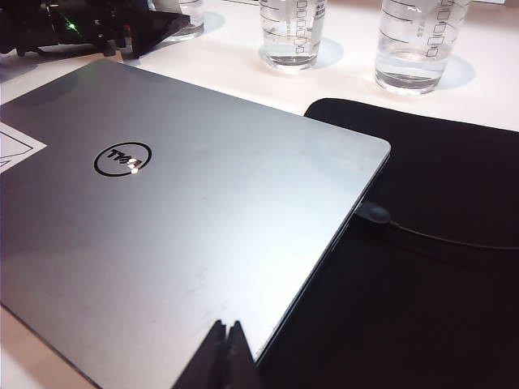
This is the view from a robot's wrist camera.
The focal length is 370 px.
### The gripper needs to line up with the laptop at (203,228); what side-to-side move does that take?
Around 1 inch left.

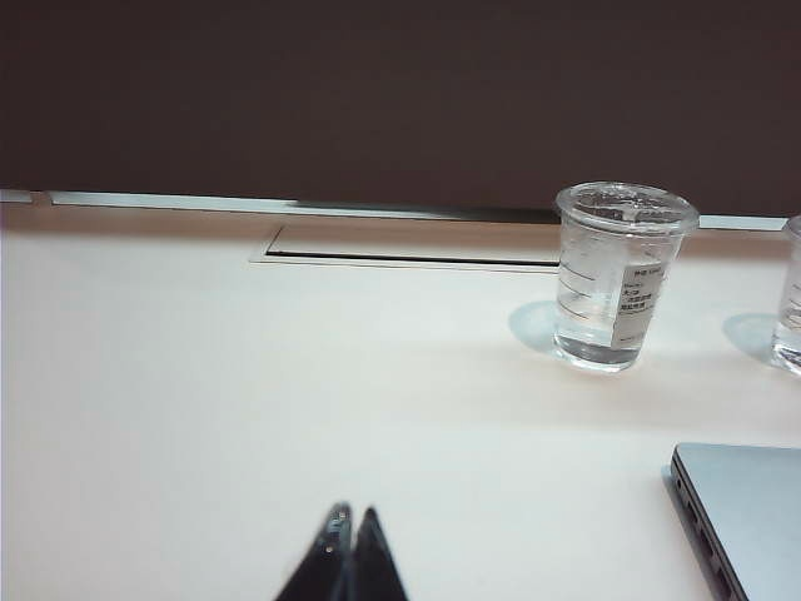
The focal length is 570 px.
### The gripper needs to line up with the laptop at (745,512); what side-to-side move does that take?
Around 7 inches right.

